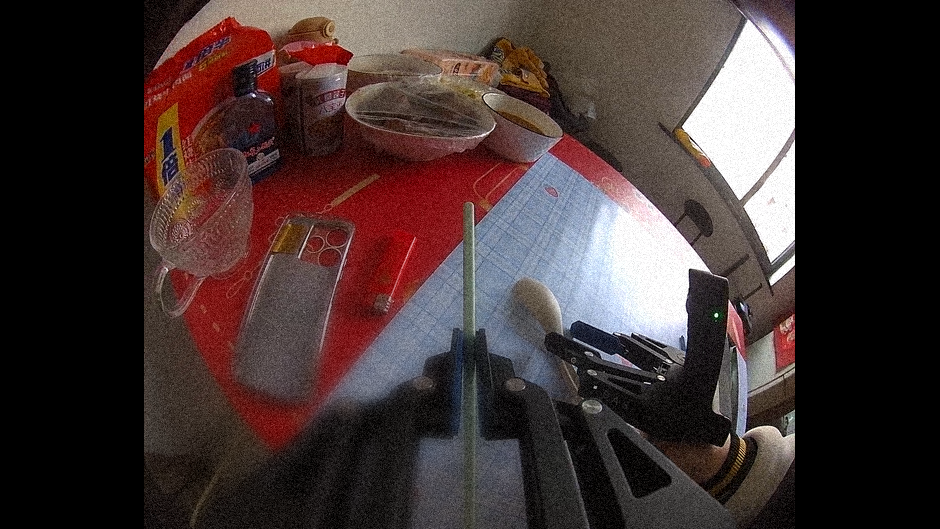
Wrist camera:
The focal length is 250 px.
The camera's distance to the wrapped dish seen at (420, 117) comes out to 9.8 in.
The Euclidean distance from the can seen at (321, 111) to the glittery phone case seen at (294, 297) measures 8.3 in.
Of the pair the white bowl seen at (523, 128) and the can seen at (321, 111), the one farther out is the white bowl.
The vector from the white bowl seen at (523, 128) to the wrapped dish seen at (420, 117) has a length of 5.8 in.
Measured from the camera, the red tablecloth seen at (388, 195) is 10.3 in away.
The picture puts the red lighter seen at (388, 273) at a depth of 8.1 in.
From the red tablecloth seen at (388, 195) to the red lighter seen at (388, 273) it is 4.1 in.
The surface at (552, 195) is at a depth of 14.3 in.
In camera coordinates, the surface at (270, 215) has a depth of 7.9 in.
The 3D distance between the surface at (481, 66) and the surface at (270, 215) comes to 24.5 in.
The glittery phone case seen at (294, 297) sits 6.7 in from the camera.
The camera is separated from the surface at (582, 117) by 34.6 in.
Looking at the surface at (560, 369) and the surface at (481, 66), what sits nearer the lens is the surface at (560, 369).
